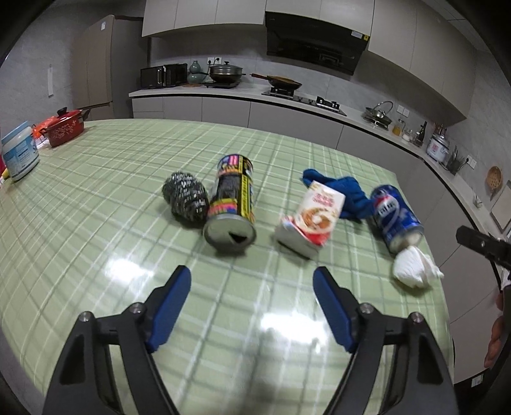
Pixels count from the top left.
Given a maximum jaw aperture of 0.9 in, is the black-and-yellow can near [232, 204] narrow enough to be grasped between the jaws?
No
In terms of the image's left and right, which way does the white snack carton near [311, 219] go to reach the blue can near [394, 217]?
Right
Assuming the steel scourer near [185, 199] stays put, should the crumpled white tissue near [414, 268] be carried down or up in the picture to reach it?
Up
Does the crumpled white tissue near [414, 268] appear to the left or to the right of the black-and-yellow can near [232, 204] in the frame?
Right
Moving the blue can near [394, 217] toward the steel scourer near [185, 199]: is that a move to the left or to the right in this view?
Left
